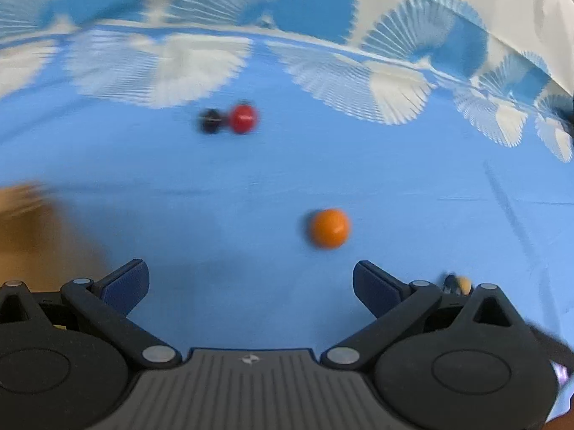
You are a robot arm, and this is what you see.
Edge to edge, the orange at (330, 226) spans 0.039 meters.
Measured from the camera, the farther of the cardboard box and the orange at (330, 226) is the orange.
